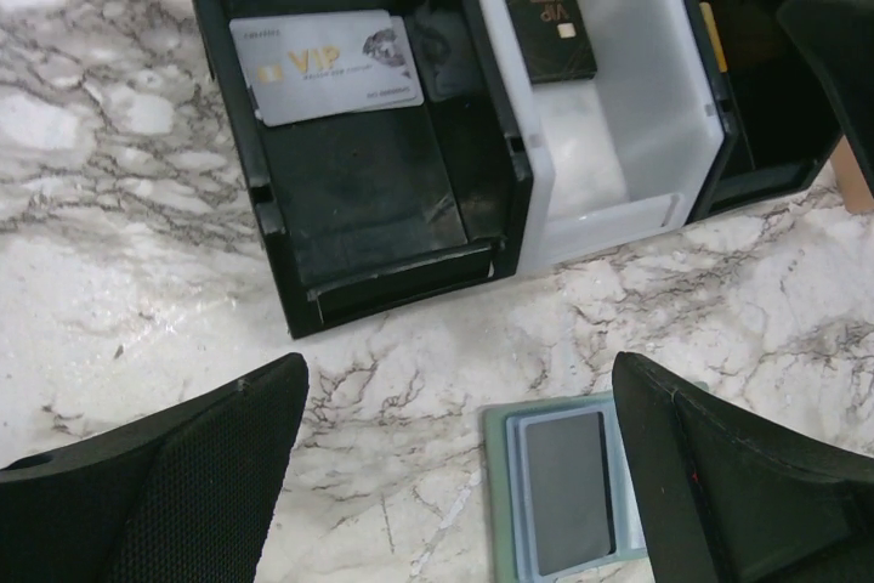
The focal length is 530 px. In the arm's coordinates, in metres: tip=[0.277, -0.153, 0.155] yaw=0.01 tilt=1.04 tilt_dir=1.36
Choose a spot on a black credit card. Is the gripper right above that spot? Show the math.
Black credit card: pixel (539, 27)
Spot straight below the gripper: (374, 365)
Gap right in the image ≈ 0.094 m
Gap up in the image ≈ 0.211 m
Image right, in the arm's axes = (cos(yaw), sin(yaw)) = (cos(0.01), sin(0.01)) = (1.000, 0.010)
Image up, in the arm's axes = (-sin(yaw), cos(yaw)) = (-0.010, 1.000)
Move = gap right × image right + gap up × image up = 0.094 × (1.000, 0.010) + 0.211 × (-0.010, 1.000) = (0.092, 0.212) m
Target = tip + move = (0.277, -0.153) + (0.092, 0.212) = (0.369, 0.059) m
Distance to move = √(0.092² + 0.212²) = 0.231 m
Lined up (within 0.02 m)? 0.231 ≥ 0.02, so no
